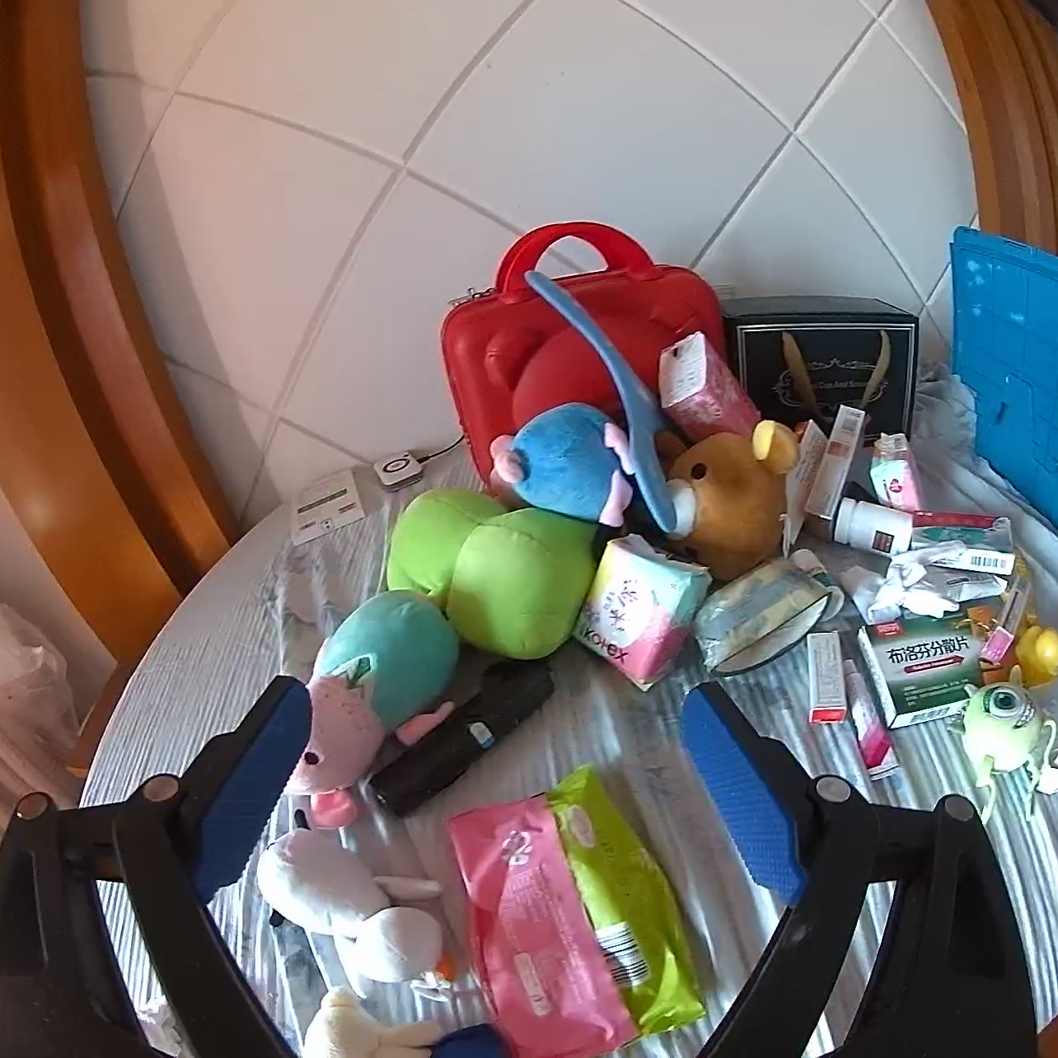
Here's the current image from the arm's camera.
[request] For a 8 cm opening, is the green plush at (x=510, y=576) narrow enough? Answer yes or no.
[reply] no
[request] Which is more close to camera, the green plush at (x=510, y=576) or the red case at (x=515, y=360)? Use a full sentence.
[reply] Out of the green plush at (x=510, y=576) and the red case at (x=515, y=360), closest to the camera is the green plush.
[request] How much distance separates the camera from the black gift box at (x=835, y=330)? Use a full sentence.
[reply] The black gift box at (x=835, y=330) has a depth from the camera of 43.4 cm.
